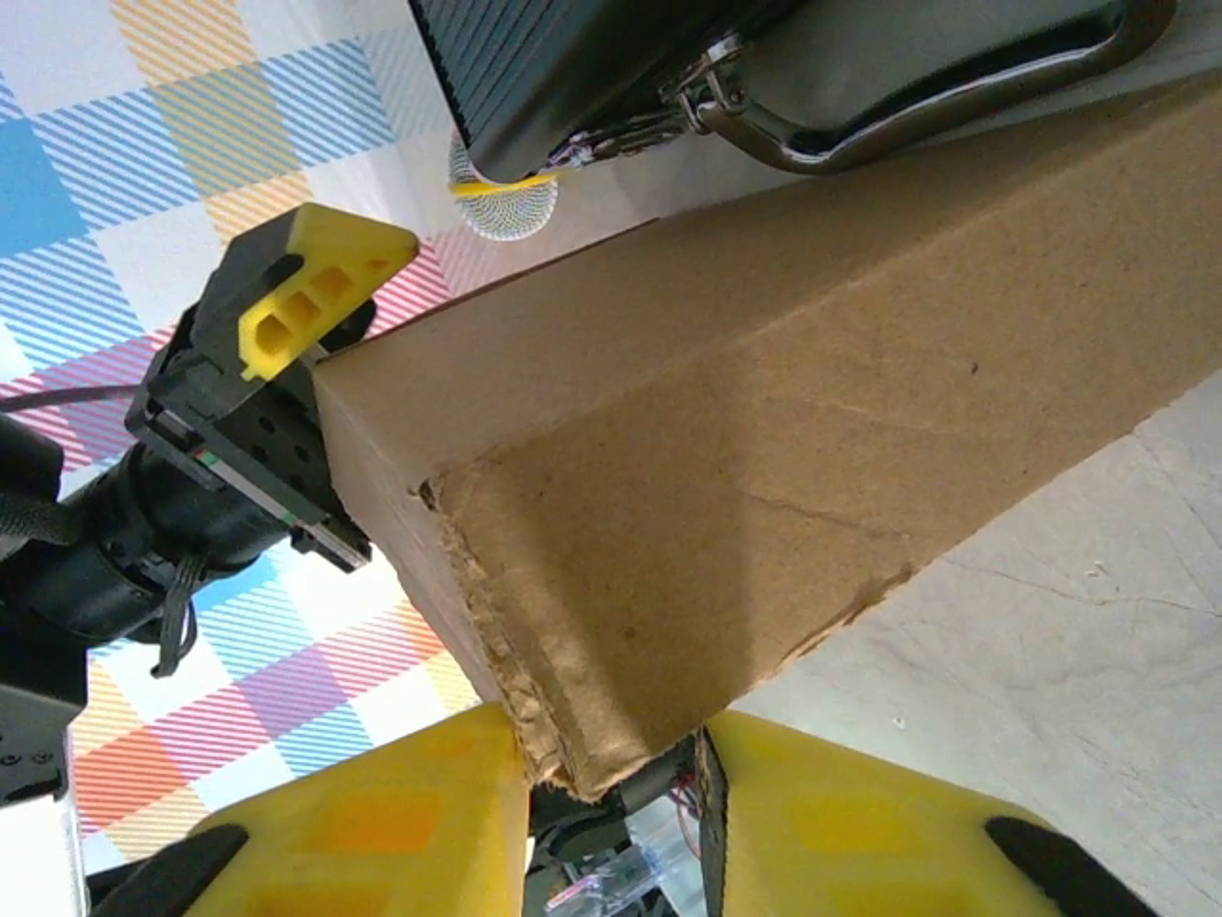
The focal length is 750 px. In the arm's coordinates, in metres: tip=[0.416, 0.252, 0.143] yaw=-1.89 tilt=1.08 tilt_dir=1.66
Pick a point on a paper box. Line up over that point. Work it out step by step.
Paper box: at (764, 459)
Going straight down, the gripper lands: right of the image
Error right in the image ~ -0.008 m
Error up in the image ~ 0.030 m
Image right, in the arm's axes = (cos(yaw), sin(yaw)) = (cos(-1.89), sin(-1.89)) = (-0.314, -0.949)
Image up, in the arm's axes = (-sin(yaw), cos(yaw)) = (0.949, -0.314)
Move = error right * image right + error up * image up = -0.008 * (-0.314, -0.949) + 0.030 * (0.949, -0.314) = (0.031, -0.002) m
Target = tip + move = (0.416, 0.252) + (0.031, -0.002) = (0.447, 0.250) m
Length of the move = sqrt(0.031**2 + (-0.002)**2) = 0.031 m
Lined up to begin with (within 0.02 m)? 0.031 >= 0.02, so no
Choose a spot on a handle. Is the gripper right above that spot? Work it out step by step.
Handle: at (917, 127)
Going straight down, the gripper lands: right of the image
Error right in the image ~ -0.075 m
Error up in the image ~ 0.022 m
Image right, in the arm's axes = (cos(yaw), sin(yaw)) = (cos(-1.89), sin(-1.89)) = (-0.314, -0.949)
Image up, in the arm's axes = (-sin(yaw), cos(yaw)) = (0.949, -0.314)
Move = error right * image right + error up * image up = -0.075 * (-0.314, -0.949) + 0.022 * (0.949, -0.314) = (0.044, 0.064) m
Target = tip + move = (0.416, 0.252) + (0.044, 0.064) = (0.460, 0.316) m
Length of the move = sqrt(0.044**2 + 0.064**2) = 0.078 m
Lined up (within 0.02 m)? 0.078 >= 0.02, so no
